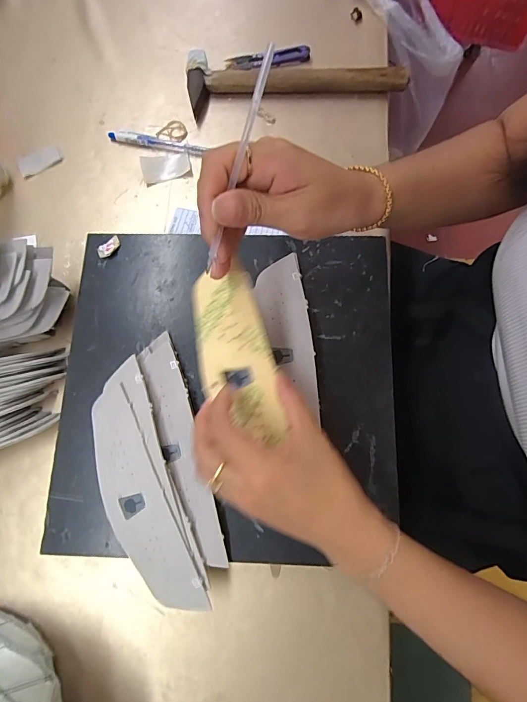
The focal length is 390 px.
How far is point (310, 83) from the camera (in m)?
0.439
